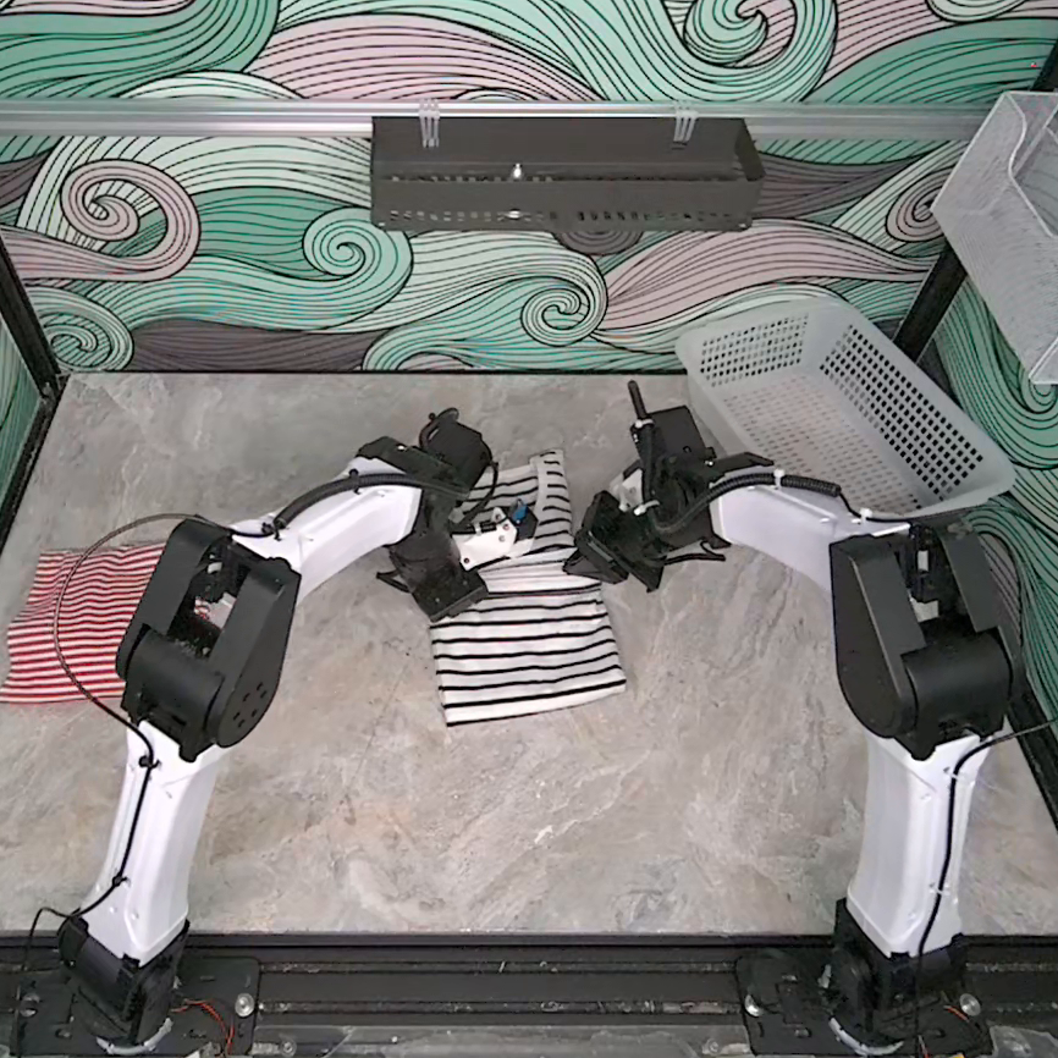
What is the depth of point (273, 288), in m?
1.17
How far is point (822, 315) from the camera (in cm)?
117.9
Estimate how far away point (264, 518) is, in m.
0.61
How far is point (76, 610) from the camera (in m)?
0.95
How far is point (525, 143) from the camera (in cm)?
96.7
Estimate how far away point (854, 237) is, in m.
1.11
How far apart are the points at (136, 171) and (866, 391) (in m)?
0.95
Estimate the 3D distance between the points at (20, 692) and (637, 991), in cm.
66.5
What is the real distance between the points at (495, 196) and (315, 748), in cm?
58.8
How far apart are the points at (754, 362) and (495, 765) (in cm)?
64.6
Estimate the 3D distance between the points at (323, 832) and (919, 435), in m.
0.84
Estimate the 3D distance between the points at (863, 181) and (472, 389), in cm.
54.1
